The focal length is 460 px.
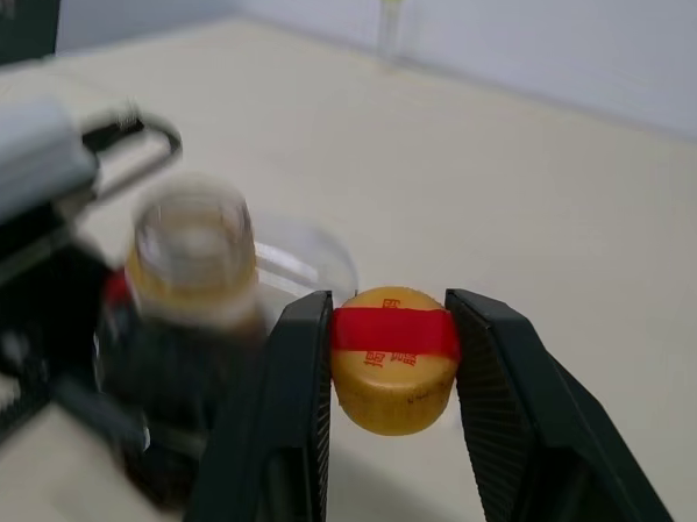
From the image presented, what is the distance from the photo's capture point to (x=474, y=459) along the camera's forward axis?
81 mm

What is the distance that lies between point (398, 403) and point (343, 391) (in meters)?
0.01

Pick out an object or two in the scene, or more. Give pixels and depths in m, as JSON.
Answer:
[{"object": "yellow cap", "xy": [393, 359], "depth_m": 0.084}]

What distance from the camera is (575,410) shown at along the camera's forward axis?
0.206 ft

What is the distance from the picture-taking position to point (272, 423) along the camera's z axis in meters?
0.06

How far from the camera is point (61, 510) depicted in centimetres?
19.0

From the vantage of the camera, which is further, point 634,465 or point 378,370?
point 378,370

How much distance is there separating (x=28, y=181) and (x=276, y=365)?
0.294ft

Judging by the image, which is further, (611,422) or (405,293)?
(405,293)

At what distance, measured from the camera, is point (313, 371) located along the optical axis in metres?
0.07

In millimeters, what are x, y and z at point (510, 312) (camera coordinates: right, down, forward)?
(28, 9, 81)

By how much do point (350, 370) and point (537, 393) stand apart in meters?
0.03

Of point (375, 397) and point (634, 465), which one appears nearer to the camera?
point (634, 465)

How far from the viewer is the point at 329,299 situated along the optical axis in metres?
0.09

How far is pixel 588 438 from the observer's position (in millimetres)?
60

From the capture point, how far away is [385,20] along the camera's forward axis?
672 millimetres

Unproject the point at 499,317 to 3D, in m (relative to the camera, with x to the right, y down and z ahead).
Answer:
(0.026, 0.010, 0.078)
